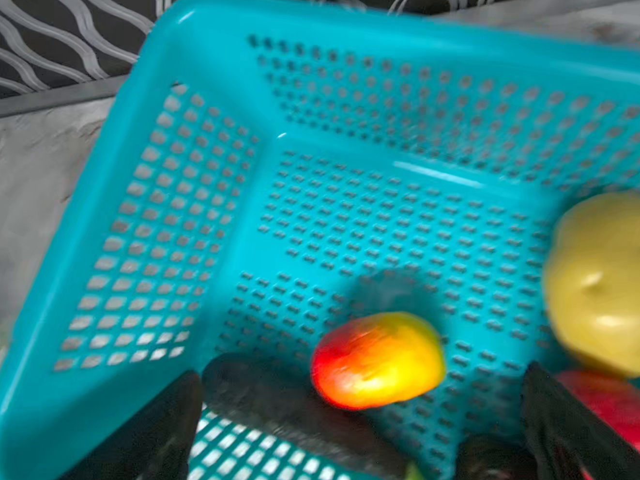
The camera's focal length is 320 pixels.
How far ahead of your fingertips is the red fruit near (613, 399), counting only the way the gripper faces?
3.7 centimetres
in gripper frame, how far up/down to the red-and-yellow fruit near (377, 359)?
6.9 centimetres down
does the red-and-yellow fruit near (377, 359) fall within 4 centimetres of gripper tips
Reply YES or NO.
NO
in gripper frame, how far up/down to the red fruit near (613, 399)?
6.3 centimetres down
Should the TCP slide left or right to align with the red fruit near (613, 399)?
right
